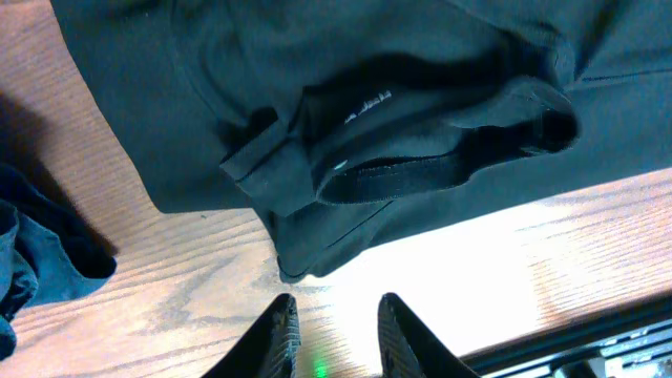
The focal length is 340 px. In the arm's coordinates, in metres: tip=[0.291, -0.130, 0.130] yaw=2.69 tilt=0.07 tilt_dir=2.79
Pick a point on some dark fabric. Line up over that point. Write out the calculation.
Dark fabric: at (393, 117)
Where the gripper would land: (324, 167)
Offset right in the picture ≈ 0.037 m
Offset up in the picture ≈ 0.026 m
Picture right, in the arm's axes = (cos(yaw), sin(yaw)) = (cos(2.69), sin(2.69)) = (-0.900, 0.436)
Picture up, in the arm's axes = (-sin(yaw), cos(yaw)) = (-0.436, -0.900)
Move = offset right × picture right + offset up × picture up = 0.037 × (-0.900, 0.436) + 0.026 × (-0.436, -0.900) = (-0.045, -0.007) m
New position = tip + move = (0.291, -0.130) + (-0.045, -0.007) = (0.246, -0.137) m
Distance to move = √((-0.045)² + (-0.007)²) = 0.046 m
Lined up before moving (within 0.02 m)? 0.046 ≥ 0.02, so no
